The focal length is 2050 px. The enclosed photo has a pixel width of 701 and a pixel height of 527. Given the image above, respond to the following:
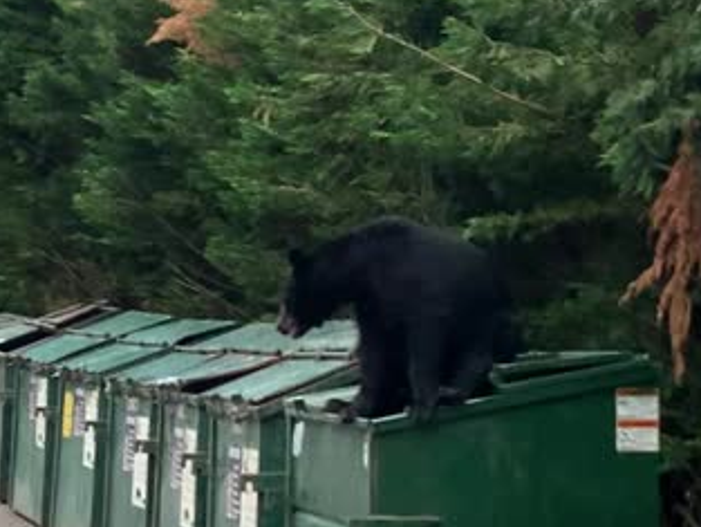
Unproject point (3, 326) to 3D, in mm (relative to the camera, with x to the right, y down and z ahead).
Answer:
(-3361, 607, 19945)

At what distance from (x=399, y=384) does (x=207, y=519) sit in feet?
9.36

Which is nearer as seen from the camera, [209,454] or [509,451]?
[509,451]

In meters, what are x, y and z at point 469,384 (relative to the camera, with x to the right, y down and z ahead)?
(0.46, 0.47, 7.91)

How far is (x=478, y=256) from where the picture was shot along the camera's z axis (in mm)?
8110

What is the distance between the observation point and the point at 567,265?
1041cm

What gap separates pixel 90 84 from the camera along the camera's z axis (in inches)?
885

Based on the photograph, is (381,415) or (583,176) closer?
(381,415)

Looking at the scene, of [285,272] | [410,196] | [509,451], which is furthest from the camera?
[285,272]

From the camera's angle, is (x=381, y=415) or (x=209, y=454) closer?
(x=381, y=415)

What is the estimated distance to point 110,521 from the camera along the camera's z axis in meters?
13.3

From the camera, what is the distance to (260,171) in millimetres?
13013

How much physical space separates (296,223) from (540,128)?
4.73m

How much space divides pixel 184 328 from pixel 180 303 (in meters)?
4.74

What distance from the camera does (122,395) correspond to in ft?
42.5

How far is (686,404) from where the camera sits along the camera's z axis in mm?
9906

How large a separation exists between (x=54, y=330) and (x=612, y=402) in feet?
33.1

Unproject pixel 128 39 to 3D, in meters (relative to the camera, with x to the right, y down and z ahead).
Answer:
(-2.19, -2.22, 20.32)

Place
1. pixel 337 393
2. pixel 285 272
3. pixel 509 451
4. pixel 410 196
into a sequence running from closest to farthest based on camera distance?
pixel 509 451 < pixel 337 393 < pixel 410 196 < pixel 285 272

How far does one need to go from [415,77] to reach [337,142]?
2.38 m

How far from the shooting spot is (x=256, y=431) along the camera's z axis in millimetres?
9645

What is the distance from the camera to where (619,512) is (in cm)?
815

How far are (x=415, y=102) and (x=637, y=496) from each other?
224 centimetres
